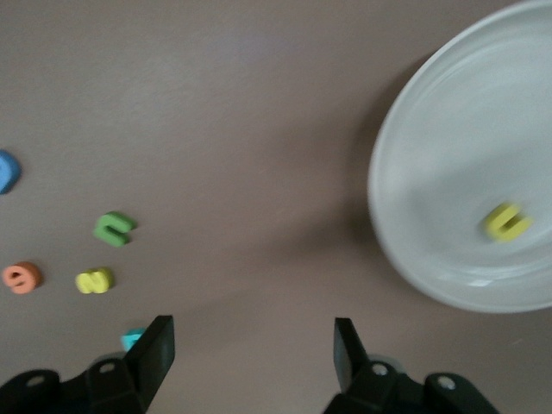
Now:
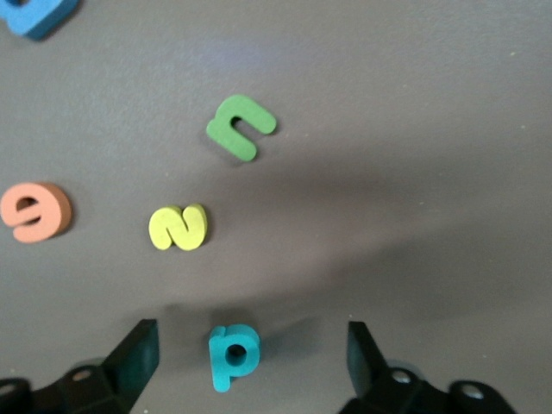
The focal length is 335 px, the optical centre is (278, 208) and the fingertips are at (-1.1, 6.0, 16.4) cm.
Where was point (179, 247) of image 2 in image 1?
[92, 293]
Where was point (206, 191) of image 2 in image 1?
[103, 262]
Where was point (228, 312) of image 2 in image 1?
[131, 322]
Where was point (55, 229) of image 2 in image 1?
[33, 287]
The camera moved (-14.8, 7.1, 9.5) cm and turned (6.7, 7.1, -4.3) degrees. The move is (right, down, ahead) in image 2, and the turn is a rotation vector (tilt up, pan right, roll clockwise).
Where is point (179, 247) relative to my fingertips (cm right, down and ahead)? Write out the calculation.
Same point in image 1: (92, 293)
Lens distortion: small
Without the rotation = (92, 293) rotated by (-6.7, -7.1, 4.3) degrees = (16, 328)
Parallax in x = 16 - 179 = -163 px
Pixels from centre = 16 - 278 = -262 px
Depth = (focal length · move right - pixels from centre · move ahead) / parallax = (335 · (-14.8) - (-262) · 9.5) / (-163) = (-4958 - (-2489)) / (-163) = -2469 / (-163) = 15.1 cm
Right of the camera = (x - centre x) · depth / focal length = (179 - 278) · 15.1 / 335 = -4.5 cm
Down from the camera = (y - centre y) · depth / focal length = (247 - 208) · 15.1 / 335 = 1.8 cm
Offset = (right, down, depth) - fingertips = (-4.5, 1.8, 15.1) - (-1.1, 6.0, 16.4) = (-3.4, -4.2, -1.3) cm
Between the fingers? no
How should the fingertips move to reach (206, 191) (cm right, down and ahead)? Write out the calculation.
Same point in image 1: (103, 262)
Lens distortion: small
Without the rotation = (103, 262) rotated by (-6.7, -7.1, 4.3) degrees = (35, 293)
Parallax in x = 35 - 206 = -171 px
Pixels from centre = 35 - 278 = -243 px
Depth = (focal length · move right - pixels from centre · move ahead) / parallax = (335 · (-14.8) - (-243) · 9.5) / (-171) = (-4958 - (-2308.5)) / (-171) = -2649.5 / (-171) = 15.5 cm
Right of the camera = (x - centre x) · depth / focal length = (206 - 278) · 15.5 / 335 = -3.3 cm
Down from the camera = (y - centre y) · depth / focal length = (191 - 208) · 15.5 / 335 = -0.8 cm
Offset = (right, down, depth) - fingertips = (-3.3, -0.8, 15.5) - (-1.1, 6.0, 16.4) = (-2.2, -6.8, -0.9) cm
Between the fingers? no
